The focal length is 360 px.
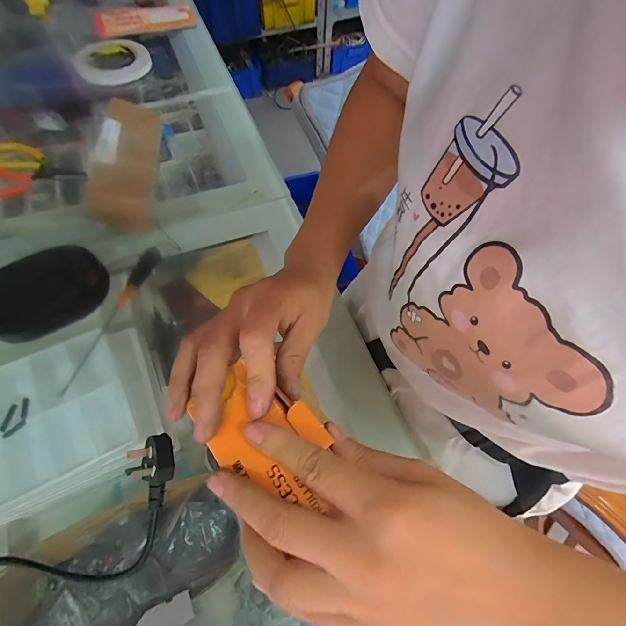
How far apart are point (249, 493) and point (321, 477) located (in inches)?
1.44

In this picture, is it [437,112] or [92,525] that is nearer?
[437,112]

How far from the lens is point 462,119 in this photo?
0.592 ft

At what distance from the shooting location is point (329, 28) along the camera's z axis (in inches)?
73.74

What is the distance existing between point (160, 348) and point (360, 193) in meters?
0.48

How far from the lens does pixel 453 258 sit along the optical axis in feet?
0.65

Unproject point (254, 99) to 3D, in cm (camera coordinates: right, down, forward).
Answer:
(-31.0, -113.3, 192.0)

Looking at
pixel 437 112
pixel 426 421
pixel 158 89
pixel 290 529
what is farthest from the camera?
pixel 158 89

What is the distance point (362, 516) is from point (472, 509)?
5.0 centimetres

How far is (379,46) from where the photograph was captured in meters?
0.27

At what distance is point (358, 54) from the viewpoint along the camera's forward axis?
2019 millimetres

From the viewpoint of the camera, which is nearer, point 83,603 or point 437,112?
point 437,112

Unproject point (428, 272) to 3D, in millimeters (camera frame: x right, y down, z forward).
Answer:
(69, -24, 215)

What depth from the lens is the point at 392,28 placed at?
10.00 inches

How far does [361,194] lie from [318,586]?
0.858 feet

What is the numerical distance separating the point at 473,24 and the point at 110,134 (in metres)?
0.40

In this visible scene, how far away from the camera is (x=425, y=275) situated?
21.8 centimetres

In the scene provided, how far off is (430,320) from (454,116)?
0.372ft

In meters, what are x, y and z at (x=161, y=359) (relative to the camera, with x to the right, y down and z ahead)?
(-0.267, 0.082, 0.634)

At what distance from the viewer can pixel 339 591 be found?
0.15m

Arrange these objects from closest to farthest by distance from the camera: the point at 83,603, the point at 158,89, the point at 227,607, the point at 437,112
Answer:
the point at 437,112
the point at 83,603
the point at 227,607
the point at 158,89

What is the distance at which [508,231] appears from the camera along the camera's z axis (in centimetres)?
17.5

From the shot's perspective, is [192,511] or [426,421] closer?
[426,421]
